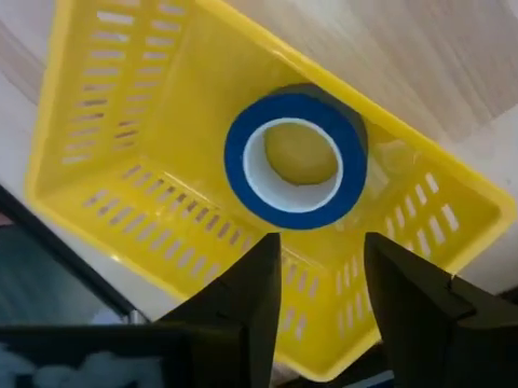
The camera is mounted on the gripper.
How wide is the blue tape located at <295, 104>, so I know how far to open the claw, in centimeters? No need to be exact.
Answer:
6 centimeters
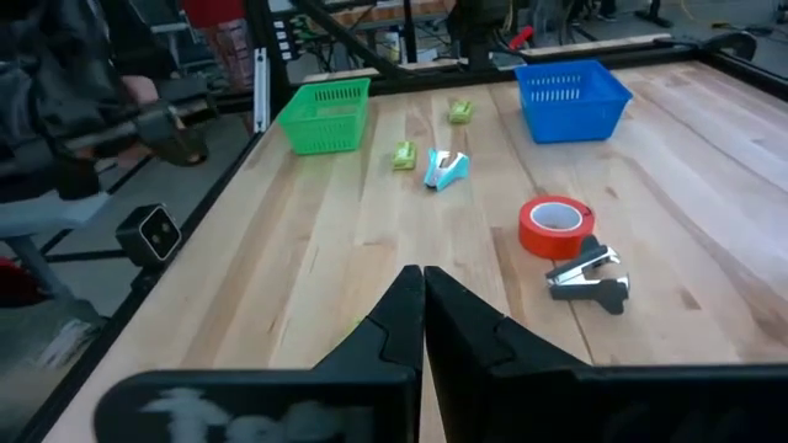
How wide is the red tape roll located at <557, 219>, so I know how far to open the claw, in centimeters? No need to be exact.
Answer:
6 centimeters
